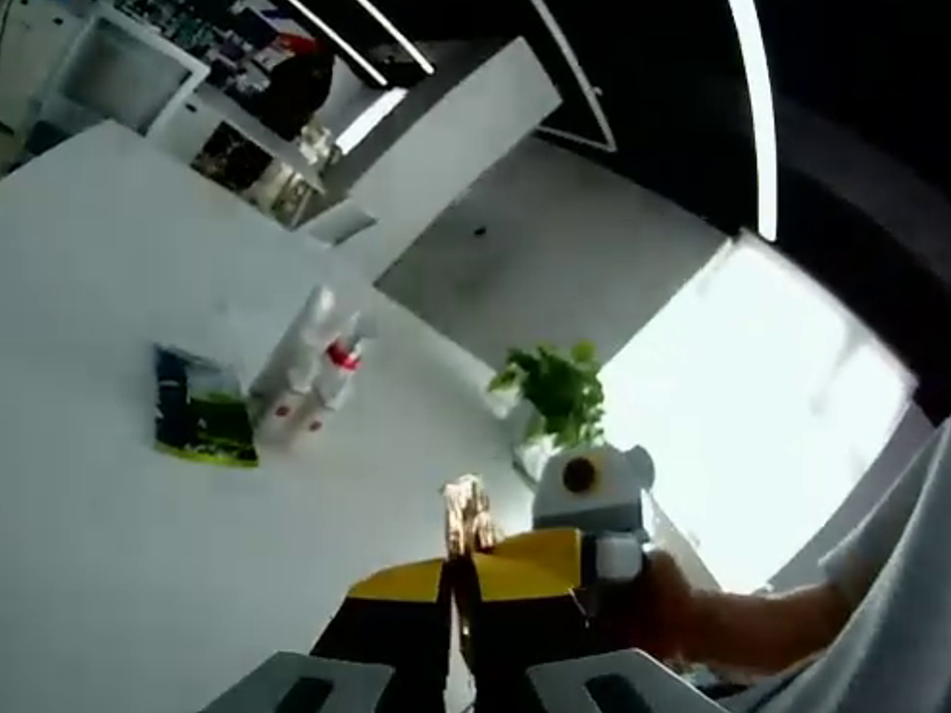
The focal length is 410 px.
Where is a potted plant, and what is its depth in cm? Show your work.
Pixel: (560, 412)
Endpoints: (512, 418), (601, 386)
Size in pixels = √((601 − 512)² + (418 − 386)²) = 95 px
Real size ≈ 28.8 cm
Distance = focal length × real size / size in pixels = 410 × 28.8 / 95 = 124.3 cm
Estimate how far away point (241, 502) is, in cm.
32.8
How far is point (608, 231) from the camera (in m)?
2.994
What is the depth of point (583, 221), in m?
3.129
